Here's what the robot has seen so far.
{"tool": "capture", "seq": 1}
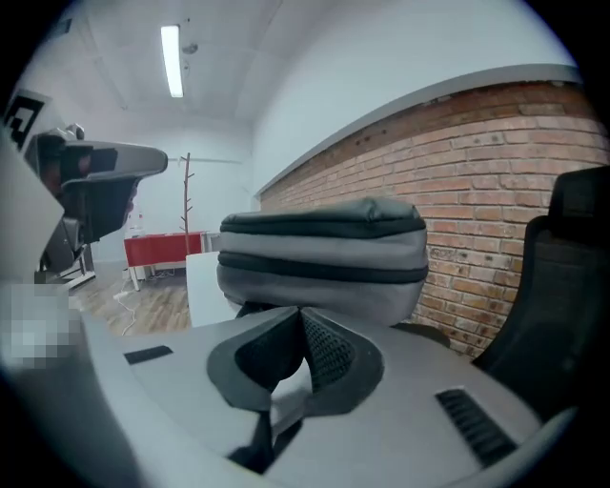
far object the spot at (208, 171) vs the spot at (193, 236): the spot at (208, 171)
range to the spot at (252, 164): 2.69 metres
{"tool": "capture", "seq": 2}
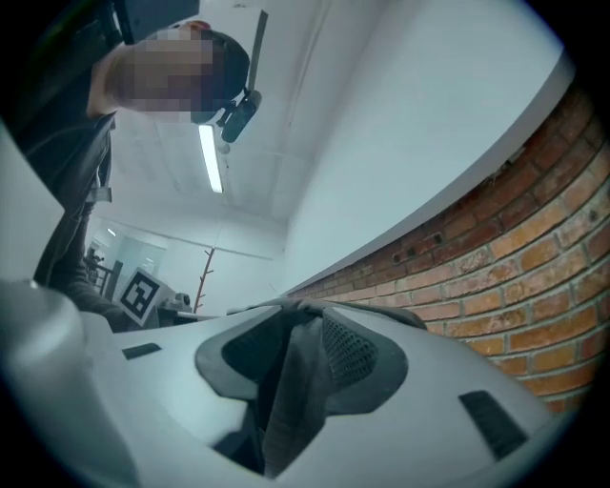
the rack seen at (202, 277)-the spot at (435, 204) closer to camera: the spot at (435, 204)
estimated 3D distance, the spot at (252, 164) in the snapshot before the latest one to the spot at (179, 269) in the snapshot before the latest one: 2.57 metres
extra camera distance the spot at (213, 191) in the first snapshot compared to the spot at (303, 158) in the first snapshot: 1.25 metres
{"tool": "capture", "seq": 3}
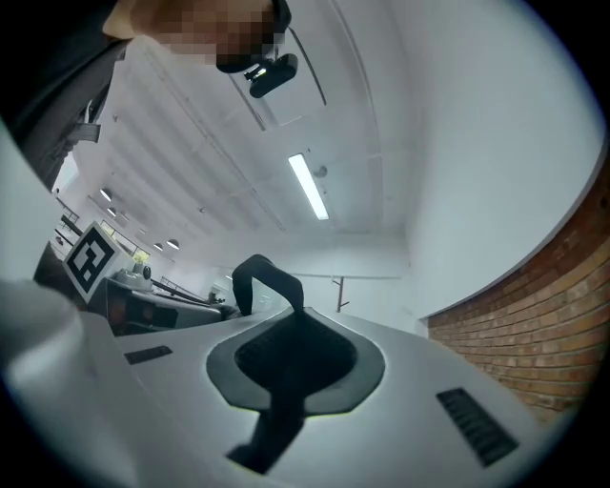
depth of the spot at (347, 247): 2.92 metres
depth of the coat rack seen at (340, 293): 1.40 metres
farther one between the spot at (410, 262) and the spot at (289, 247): the spot at (289, 247)
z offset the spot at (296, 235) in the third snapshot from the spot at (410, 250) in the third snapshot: 1.52 metres
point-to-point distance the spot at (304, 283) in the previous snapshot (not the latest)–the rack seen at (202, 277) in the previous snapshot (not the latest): 1.12 metres
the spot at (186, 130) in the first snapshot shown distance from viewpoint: 1.93 metres
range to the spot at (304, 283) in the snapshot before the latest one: 1.40 metres
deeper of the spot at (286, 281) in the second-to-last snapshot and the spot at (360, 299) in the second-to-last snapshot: the spot at (286, 281) in the second-to-last snapshot
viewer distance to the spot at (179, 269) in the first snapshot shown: 2.33 metres
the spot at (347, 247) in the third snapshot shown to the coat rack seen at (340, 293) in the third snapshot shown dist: 1.66 metres
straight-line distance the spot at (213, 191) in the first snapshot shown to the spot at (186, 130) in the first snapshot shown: 1.40 metres
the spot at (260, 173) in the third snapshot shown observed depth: 2.63 metres
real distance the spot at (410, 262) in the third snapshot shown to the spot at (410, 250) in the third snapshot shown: 0.22 metres
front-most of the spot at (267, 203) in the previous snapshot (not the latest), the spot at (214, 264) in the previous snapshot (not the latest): the spot at (214, 264) in the previous snapshot (not the latest)
